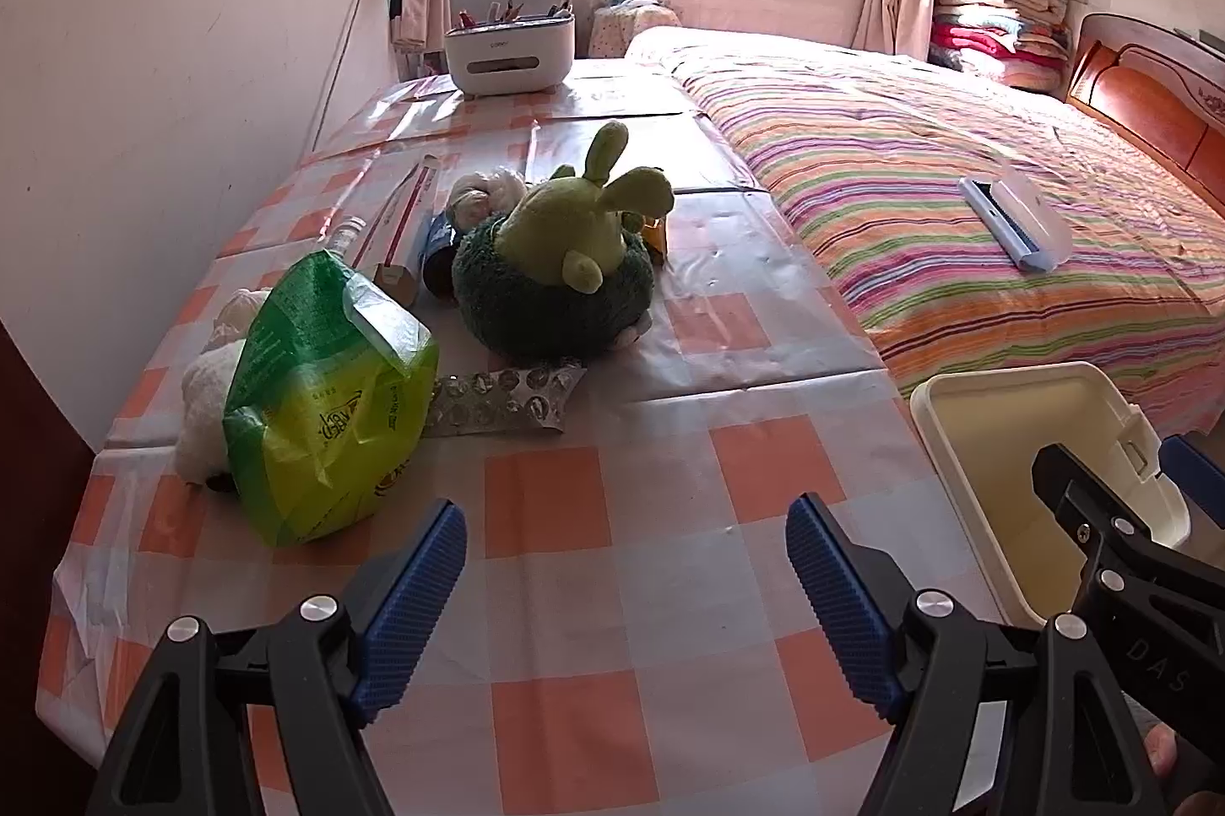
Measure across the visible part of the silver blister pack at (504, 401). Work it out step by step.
True span ≈ 3.2 cm
Edge pixels: (503, 370), (506, 433)
Span in the image = √((506 - 503)² + (433 - 370)²) = 63 px
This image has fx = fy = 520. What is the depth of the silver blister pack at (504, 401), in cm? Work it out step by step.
Distance = focal length · true span / span in the image = 520 · 3.2 / 63 = 26.4 cm
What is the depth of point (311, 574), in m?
0.197
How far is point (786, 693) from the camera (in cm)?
16.5
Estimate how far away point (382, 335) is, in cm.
21.8
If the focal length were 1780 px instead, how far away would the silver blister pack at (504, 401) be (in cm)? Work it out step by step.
Distance = focal length · true span / span in the image = 1780 · 3.2 / 63 = 90.4 cm
